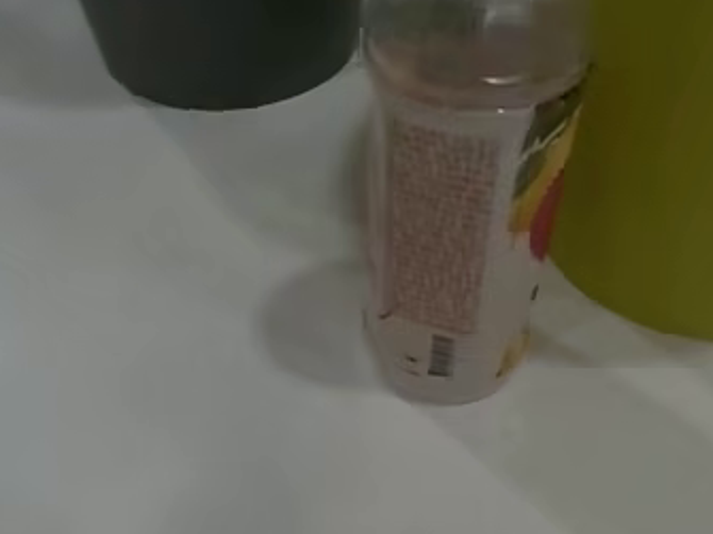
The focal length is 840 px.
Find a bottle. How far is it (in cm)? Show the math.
Position in the image: (471, 90)
Edge pixels: (372, 83), (582, 78)
Apparent size = sqrt((582 - 372)^2 + (83 - 78)^2) = 210 px
Actual size: about 5.8 cm
Distance from the camera = focal length * actual size / apparent size = 840 * 5.8 / 210 = 23.2 cm
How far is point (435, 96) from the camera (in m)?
0.224
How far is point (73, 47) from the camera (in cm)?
49.6
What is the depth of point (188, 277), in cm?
38.0
